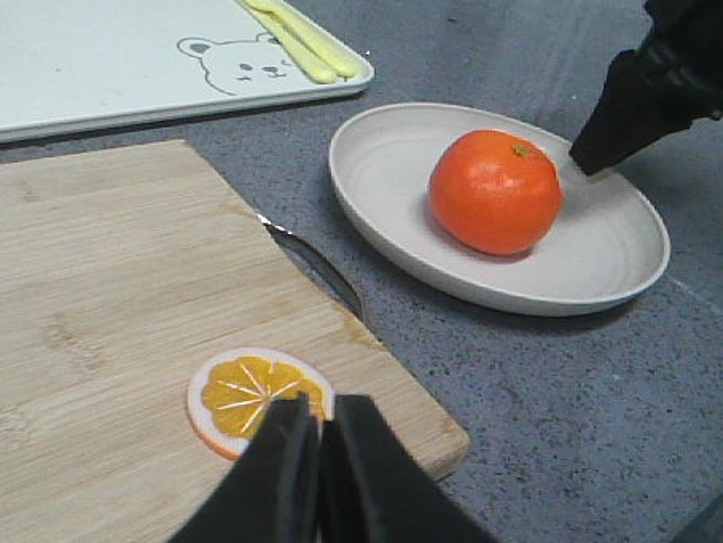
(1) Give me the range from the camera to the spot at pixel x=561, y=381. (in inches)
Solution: About 14.8in.
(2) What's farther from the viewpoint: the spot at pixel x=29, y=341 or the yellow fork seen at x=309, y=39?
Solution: The yellow fork seen at x=309, y=39.
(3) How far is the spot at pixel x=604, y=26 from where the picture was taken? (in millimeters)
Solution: About 857mm.
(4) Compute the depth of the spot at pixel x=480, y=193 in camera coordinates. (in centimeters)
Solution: About 40.9cm.
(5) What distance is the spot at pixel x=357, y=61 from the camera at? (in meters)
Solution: About 0.593m.
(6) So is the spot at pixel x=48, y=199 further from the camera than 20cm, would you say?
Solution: Yes.
